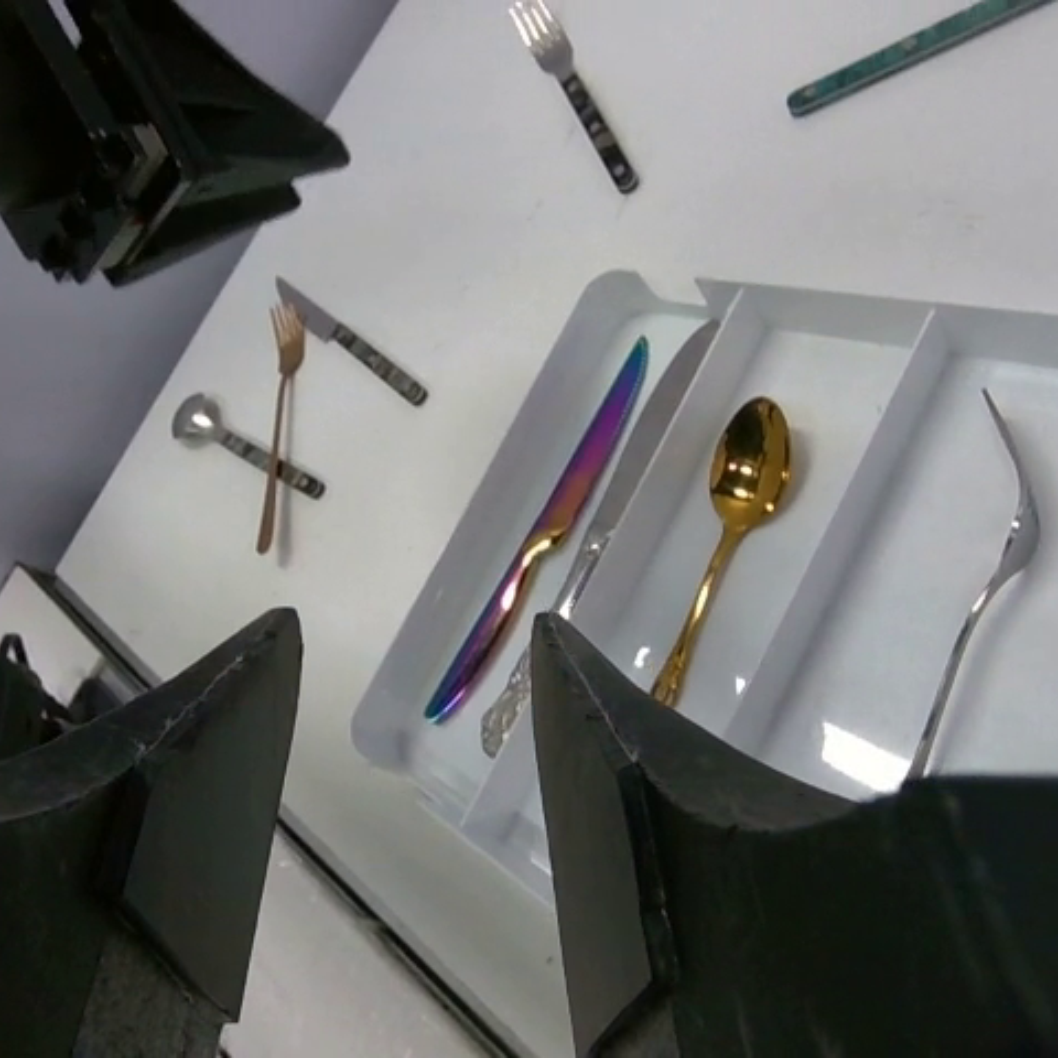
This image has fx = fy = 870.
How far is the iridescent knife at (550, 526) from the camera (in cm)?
42.4
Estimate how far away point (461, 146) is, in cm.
61.1
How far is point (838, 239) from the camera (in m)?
0.40
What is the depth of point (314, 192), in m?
0.71
